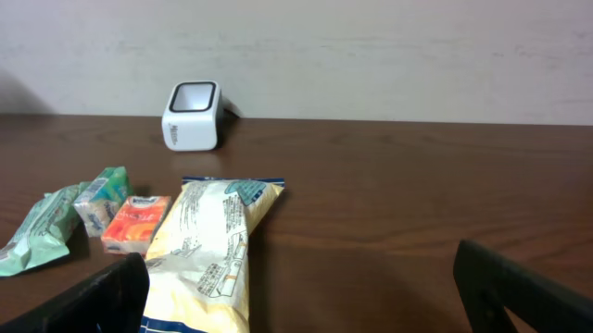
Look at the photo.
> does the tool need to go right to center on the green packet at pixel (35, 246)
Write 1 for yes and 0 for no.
0
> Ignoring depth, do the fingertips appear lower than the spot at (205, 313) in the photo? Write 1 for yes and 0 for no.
0
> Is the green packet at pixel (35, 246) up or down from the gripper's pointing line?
down
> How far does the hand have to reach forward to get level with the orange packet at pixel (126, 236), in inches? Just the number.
6.8
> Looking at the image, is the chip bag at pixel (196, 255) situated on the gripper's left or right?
left
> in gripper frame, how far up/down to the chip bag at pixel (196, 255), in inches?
down 4.3
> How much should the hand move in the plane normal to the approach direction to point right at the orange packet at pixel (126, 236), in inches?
left 6.7, down 4.7
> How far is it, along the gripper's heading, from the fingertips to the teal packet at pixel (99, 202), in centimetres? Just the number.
20.4
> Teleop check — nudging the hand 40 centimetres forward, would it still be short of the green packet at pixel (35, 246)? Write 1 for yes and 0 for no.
0
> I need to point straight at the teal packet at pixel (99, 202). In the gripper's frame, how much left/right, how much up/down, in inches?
left 8.3, down 3.9
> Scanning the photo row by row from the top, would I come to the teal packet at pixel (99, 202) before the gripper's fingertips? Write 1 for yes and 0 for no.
1
